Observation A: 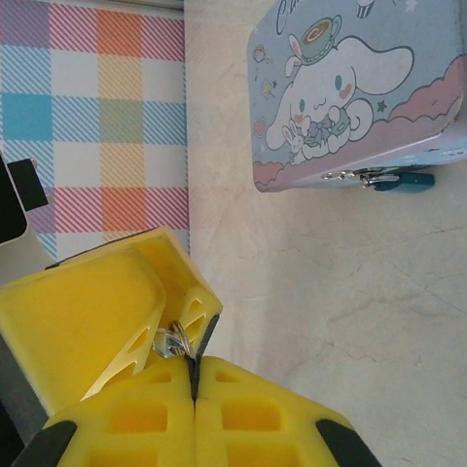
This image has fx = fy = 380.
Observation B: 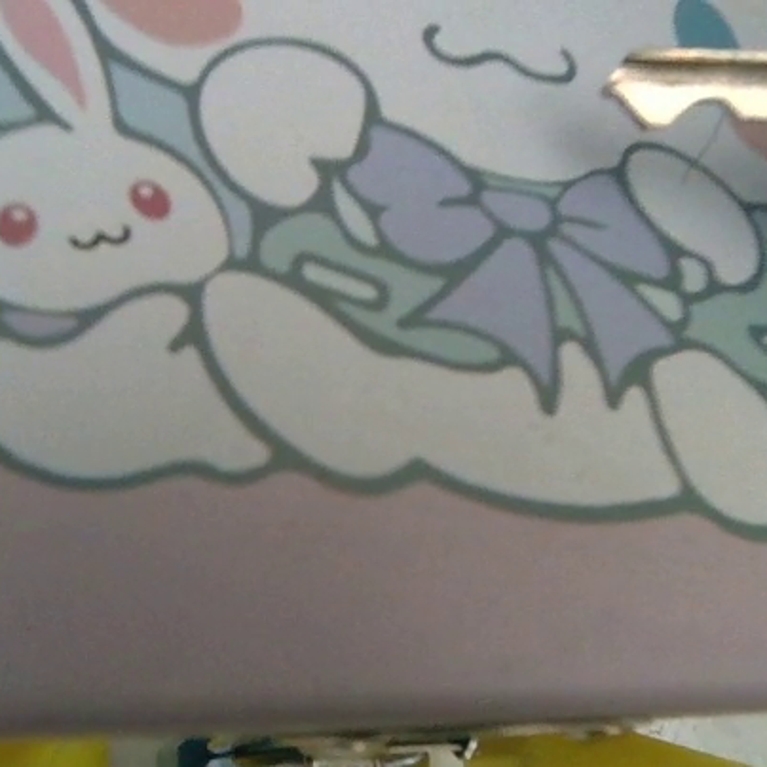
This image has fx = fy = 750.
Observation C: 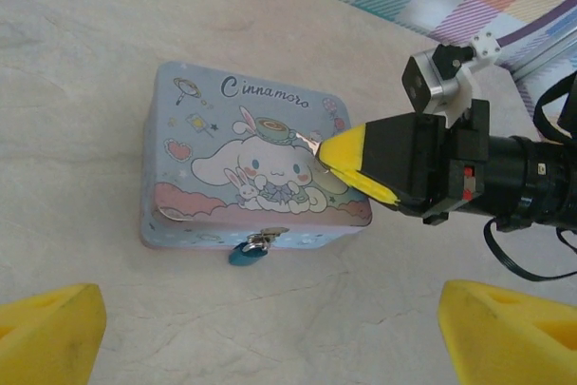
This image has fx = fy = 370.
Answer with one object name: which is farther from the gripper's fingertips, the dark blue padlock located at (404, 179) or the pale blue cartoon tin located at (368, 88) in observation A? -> The dark blue padlock
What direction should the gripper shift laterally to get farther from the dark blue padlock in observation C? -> Right
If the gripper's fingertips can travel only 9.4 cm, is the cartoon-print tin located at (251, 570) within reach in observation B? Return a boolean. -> True
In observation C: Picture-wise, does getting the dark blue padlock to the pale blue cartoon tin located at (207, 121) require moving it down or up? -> Up
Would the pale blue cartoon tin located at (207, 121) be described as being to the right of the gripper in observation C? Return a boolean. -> False
